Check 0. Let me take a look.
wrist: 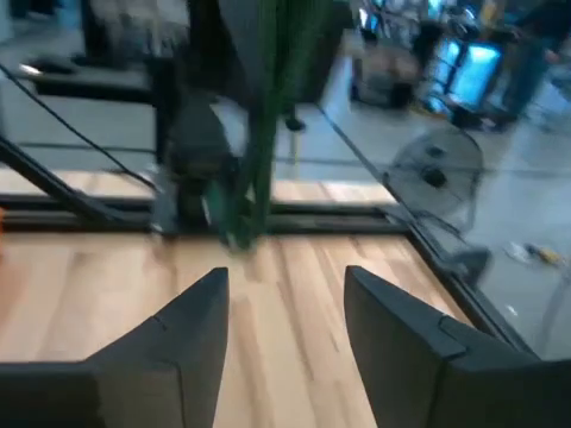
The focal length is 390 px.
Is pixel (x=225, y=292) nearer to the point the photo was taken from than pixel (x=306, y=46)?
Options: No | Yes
Yes
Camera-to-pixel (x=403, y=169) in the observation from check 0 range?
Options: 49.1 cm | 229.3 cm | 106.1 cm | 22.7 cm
229.3 cm
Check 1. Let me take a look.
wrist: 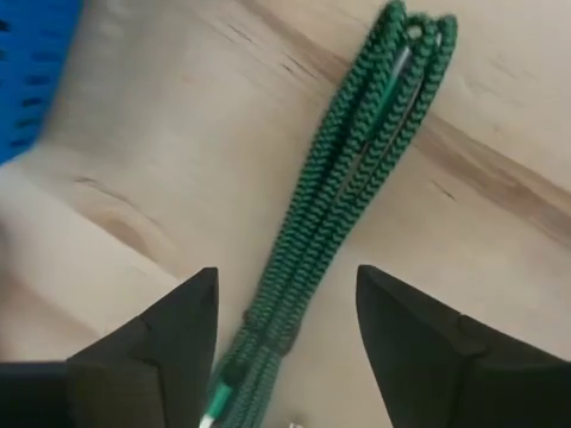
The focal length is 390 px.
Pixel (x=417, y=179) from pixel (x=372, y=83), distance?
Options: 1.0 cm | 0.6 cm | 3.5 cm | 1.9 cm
3.5 cm
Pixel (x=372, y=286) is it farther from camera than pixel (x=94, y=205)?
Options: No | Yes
No
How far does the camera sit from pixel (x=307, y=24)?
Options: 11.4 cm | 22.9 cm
11.4 cm
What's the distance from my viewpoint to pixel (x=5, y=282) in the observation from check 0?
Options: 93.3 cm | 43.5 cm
43.5 cm
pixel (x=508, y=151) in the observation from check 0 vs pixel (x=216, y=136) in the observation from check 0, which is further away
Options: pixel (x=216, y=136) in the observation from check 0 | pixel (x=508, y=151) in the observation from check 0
pixel (x=508, y=151) in the observation from check 0
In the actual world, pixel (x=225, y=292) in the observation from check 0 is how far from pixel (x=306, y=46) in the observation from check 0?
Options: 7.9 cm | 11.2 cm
11.2 cm
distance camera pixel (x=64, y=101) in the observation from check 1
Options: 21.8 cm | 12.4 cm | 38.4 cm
12.4 cm
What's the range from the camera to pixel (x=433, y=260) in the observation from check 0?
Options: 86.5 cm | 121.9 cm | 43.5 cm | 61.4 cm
61.4 cm
